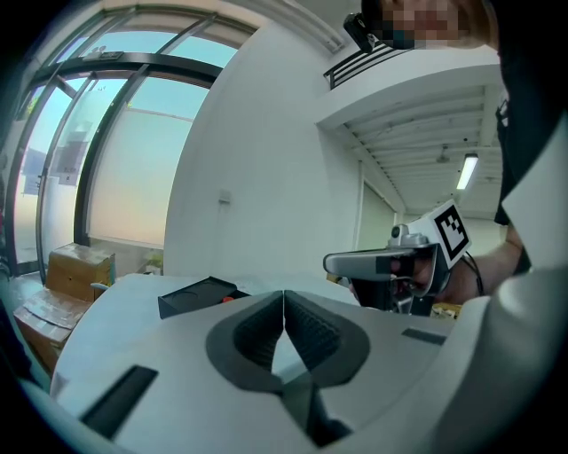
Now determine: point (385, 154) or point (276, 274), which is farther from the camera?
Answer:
point (385, 154)
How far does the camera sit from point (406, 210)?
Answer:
415.5 cm
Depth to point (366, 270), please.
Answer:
13.1 cm
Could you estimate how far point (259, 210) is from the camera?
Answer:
107.7 cm
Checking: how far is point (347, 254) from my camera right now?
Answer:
14.9 cm
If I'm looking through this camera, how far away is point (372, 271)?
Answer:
12.7 cm
